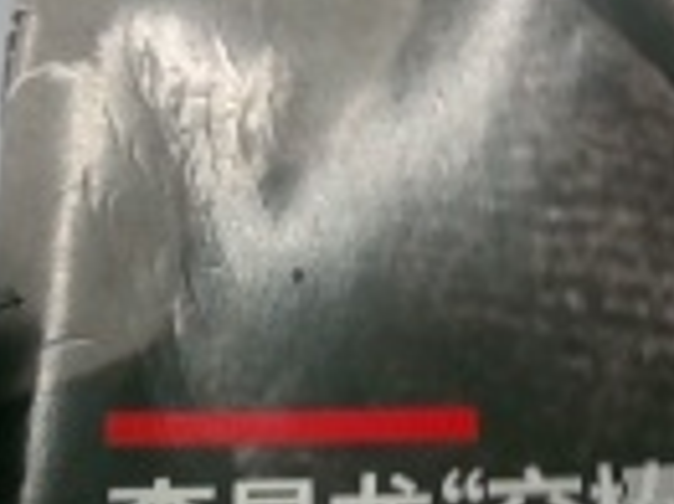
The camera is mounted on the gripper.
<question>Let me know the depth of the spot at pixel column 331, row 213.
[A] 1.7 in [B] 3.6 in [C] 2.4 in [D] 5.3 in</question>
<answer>B</answer>
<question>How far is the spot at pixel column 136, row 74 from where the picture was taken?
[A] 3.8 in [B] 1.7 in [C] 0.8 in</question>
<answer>A</answer>
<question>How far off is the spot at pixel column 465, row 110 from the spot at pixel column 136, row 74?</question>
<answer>1.1 in</answer>
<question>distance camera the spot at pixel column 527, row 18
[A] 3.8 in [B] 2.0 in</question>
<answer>A</answer>
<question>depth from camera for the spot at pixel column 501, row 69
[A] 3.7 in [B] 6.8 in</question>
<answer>A</answer>
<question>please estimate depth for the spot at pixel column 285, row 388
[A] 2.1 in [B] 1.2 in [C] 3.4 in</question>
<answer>C</answer>
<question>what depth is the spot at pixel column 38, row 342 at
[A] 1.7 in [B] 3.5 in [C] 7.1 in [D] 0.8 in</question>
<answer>B</answer>
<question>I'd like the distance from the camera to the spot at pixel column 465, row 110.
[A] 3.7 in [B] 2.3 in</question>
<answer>A</answer>
